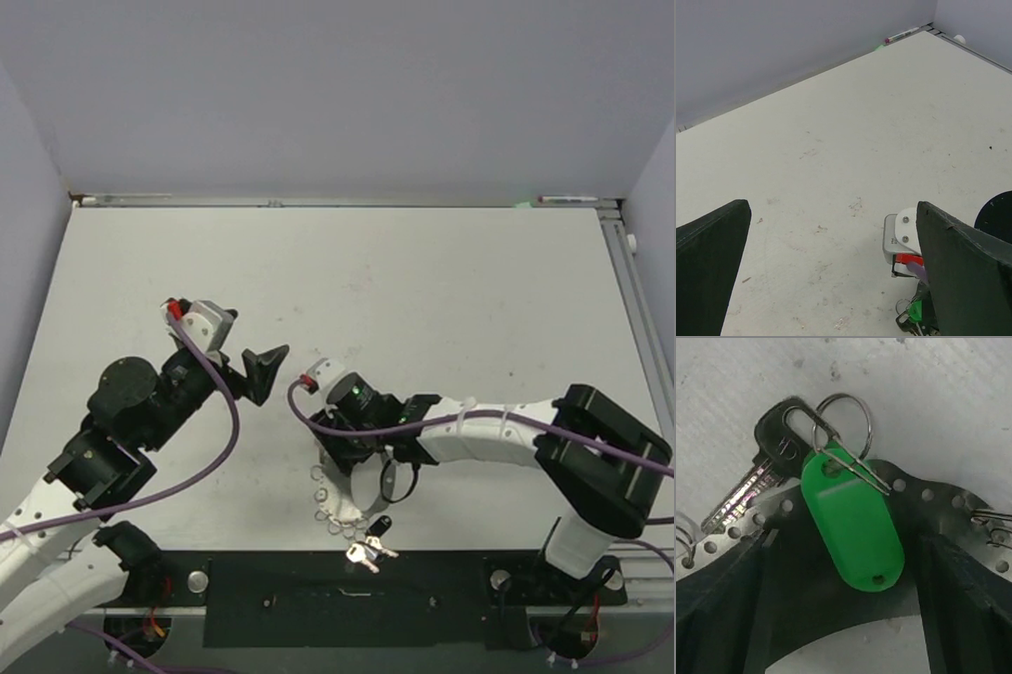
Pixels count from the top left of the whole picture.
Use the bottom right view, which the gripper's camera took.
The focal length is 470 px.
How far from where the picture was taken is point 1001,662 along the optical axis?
0.072 meters

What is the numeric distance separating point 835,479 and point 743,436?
34 millimetres

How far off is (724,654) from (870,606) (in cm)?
7.0

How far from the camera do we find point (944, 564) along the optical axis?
11.5cm

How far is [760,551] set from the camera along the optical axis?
12.7cm

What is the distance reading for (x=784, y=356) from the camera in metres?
0.140

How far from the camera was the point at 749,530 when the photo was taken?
0.153 metres

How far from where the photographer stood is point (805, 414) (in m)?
0.145

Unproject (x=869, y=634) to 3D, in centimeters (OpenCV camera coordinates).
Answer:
(0.9, 4.4, 16.3)

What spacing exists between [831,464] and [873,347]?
0.037 m

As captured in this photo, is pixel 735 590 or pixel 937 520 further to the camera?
pixel 937 520

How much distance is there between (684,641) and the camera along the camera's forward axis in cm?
7.2

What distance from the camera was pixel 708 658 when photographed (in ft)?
0.273

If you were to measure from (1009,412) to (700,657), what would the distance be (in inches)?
4.34

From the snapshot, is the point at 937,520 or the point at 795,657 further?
the point at 795,657

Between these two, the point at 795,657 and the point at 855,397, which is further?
the point at 795,657

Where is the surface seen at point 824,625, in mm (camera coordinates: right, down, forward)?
(-6, 40, 159)
